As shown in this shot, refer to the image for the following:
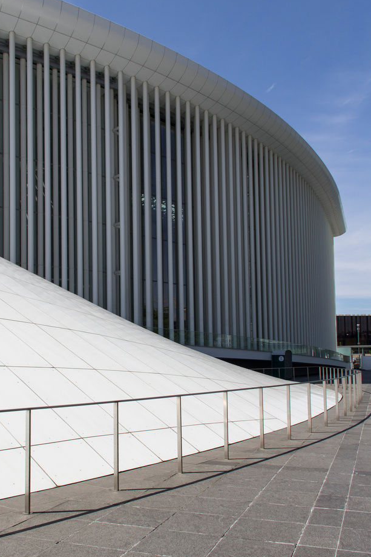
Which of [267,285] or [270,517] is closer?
[270,517]

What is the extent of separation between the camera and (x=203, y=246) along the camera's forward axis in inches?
1224

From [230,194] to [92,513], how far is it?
28811 millimetres

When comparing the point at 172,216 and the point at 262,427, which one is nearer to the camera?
the point at 262,427

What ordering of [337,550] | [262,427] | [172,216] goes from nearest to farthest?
[337,550]
[262,427]
[172,216]

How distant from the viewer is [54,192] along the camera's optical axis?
24.4 m

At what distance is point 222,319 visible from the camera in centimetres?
3105

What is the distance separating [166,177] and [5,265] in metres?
16.0

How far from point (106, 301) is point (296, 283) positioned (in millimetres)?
20822

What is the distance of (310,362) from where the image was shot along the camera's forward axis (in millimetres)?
38341

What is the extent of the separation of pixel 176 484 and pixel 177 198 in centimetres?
2477

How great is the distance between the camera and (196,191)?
98.0 feet

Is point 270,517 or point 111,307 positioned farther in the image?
point 111,307

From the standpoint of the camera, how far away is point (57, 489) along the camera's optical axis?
5.06 meters

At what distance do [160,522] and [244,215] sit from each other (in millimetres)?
30462

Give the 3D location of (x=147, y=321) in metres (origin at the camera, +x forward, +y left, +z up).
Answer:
(26.09, 1.93, -2.21)

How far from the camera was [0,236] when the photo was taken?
75.6 feet

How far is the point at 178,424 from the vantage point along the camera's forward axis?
587 centimetres

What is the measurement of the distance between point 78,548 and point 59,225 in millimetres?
22405

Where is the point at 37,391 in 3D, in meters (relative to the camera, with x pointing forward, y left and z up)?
(6.89, 2.02, -1.55)

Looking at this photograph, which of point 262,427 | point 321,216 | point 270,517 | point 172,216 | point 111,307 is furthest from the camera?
point 321,216

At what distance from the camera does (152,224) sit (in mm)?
28234

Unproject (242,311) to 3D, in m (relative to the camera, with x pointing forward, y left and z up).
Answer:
(32.03, -3.62, -2.10)
